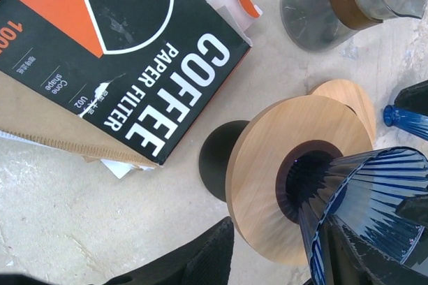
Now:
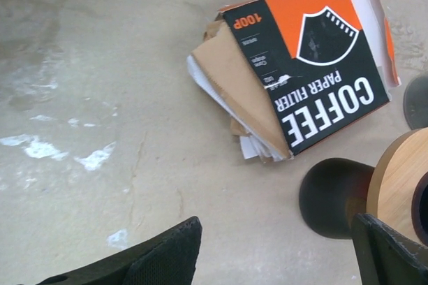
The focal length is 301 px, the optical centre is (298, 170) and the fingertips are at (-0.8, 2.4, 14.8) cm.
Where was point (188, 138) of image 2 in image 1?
[45, 183]
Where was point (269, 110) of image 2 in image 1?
[104, 133]
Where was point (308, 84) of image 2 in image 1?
[138, 79]
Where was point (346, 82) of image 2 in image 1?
[186, 50]
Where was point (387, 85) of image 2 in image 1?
[241, 25]
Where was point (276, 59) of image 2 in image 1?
[79, 70]
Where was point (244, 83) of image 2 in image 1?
[57, 116]
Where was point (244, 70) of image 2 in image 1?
[46, 103]
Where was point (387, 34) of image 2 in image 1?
out of view
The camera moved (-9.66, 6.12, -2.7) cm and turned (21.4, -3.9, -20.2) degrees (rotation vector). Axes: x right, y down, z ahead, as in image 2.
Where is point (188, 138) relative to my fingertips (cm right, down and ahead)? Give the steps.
Same point in image 1: (45, 183)
Lens distortion: small
Corrected for the turn = (45, 183) rotated by (-21.4, 3.9, 20.2) degrees = (62, 209)
Disparity in x = 62 - 188 = -126 px
Pixels from centre = 62 - 298 = -236 px
Depth = (focal length · move right - pixels from centre · move ahead) / disparity = (301 · (-9.66) - (-236) · (-2.7)) / (-126) = (-2907.66 - 637.2) / (-126) = -3544.86 / (-126) = 28.1 cm
Right of the camera = (x - centre x) · depth / focal length = (188 - 298) · 28.1 / 301 = -10.3 cm
Down from the camera = (y - centre y) · depth / focal length = (138 - 170) · 28.1 / 301 = -3.0 cm
Offset = (right, down, depth) - fingertips = (-10.3, -3.0, 28.1) - (-0.8, 2.4, 14.8) = (-9.5, -5.4, 13.3) cm
Between the fingers? no
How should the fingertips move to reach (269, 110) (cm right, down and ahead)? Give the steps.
Same point in image 1: (104, 133)
Lens distortion: small
Corrected for the turn = (104, 133) rotated by (-21.4, 3.9, 20.2) degrees = (138, 185)
Disparity in x = 138 - 269 = -131 px
Pixels from centre = 138 - 298 = -160 px
Depth = (focal length · move right - pixels from centre · move ahead) / disparity = (301 · (-9.66) - (-160) · (-2.7)) / (-131) = (-2907.66 - 432) / (-131) = -3339.66 / (-131) = 25.5 cm
Right of the camera = (x - centre x) · depth / focal length = (269 - 298) · 25.5 / 301 = -2.5 cm
Down from the camera = (y - centre y) · depth / focal length = (110 - 170) · 25.5 / 301 = -5.1 cm
Offset = (right, down, depth) - fingertips = (-2.5, -5.1, 25.5) - (-0.8, 2.4, 14.8) = (-1.7, -7.5, 10.7) cm
Between the fingers? no
